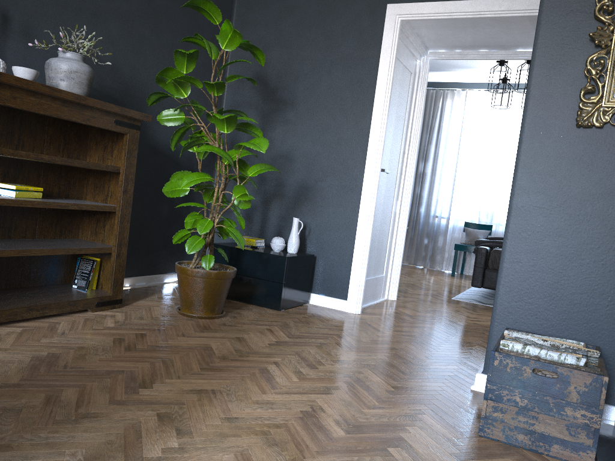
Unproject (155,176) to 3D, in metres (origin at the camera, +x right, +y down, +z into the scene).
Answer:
(-1.12, -0.46, 3.93)

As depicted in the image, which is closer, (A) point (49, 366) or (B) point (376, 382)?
(A) point (49, 366)

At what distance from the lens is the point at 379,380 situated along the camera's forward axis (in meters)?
2.47

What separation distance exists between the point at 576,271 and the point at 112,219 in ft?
8.28

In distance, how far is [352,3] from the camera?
402 cm

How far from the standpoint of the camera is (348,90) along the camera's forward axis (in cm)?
403

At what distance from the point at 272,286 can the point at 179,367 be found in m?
1.47

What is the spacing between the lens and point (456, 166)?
8.13 meters

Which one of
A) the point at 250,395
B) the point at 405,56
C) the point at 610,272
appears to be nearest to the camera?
the point at 250,395

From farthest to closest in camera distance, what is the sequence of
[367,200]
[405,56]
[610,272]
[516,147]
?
[516,147]
[405,56]
[367,200]
[610,272]

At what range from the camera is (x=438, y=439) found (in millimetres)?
1897

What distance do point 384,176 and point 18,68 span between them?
2.69 metres

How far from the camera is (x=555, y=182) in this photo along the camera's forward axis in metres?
2.39

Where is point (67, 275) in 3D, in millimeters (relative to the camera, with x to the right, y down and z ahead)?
(-1486, 224, 3299)

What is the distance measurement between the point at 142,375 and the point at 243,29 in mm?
3252

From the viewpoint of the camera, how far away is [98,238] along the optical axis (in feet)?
10.7

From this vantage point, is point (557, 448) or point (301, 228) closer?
point (557, 448)

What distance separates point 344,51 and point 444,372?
252 centimetres

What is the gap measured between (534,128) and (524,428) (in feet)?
4.32

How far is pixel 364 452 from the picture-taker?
1724 millimetres

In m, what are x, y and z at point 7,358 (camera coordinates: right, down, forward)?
(-1.21, 0.48, 2.14)

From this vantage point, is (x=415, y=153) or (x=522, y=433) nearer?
(x=522, y=433)

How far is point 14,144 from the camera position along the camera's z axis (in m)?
2.87
